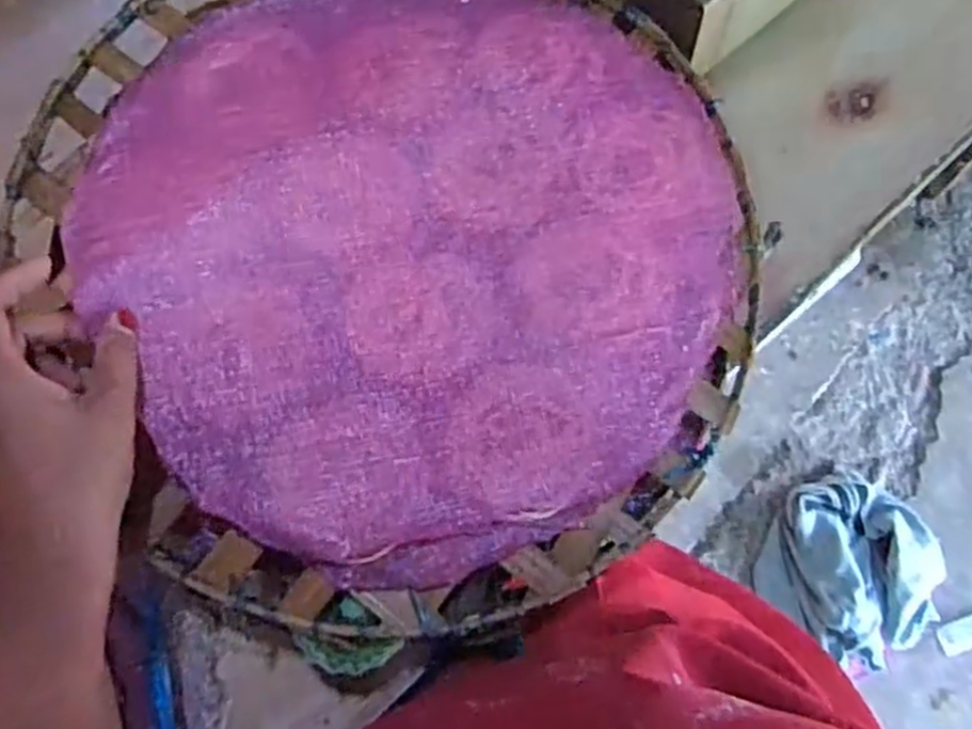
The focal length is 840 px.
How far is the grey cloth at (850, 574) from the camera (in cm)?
135.5
